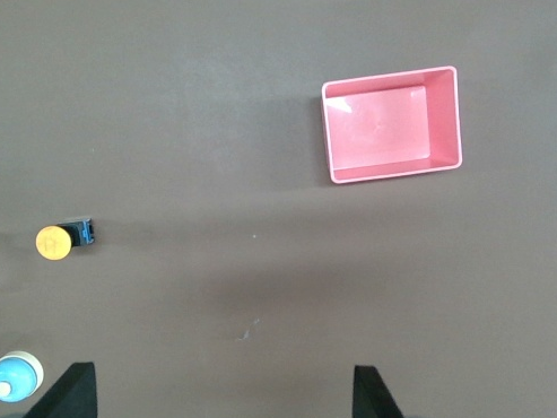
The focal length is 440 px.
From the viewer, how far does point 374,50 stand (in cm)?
53.3

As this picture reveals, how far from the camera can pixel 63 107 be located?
52.7cm

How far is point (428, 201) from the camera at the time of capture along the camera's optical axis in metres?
0.562

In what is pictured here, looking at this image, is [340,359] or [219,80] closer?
[219,80]

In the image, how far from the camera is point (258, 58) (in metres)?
0.529

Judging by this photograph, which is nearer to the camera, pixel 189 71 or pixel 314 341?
pixel 189 71

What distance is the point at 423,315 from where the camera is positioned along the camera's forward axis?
0.584 m

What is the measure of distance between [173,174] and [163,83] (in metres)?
0.112

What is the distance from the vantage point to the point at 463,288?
0.581 metres

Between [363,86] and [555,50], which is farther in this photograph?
[555,50]

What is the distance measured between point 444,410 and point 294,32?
53.8cm

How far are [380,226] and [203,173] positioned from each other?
23.3cm

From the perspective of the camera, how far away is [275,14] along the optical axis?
0.522 metres

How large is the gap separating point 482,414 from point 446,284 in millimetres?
197

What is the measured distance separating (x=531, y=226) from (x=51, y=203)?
615mm

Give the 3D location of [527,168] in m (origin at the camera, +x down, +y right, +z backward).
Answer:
(-0.050, 0.312, -0.561)

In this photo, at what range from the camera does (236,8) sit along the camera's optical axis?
52.0 cm

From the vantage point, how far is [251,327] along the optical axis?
0.577m

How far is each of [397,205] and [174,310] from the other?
0.319 meters

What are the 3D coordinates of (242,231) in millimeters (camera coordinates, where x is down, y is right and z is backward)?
(28, -47, -558)

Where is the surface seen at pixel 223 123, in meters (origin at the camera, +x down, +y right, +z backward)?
(-0.105, -0.069, -0.538)
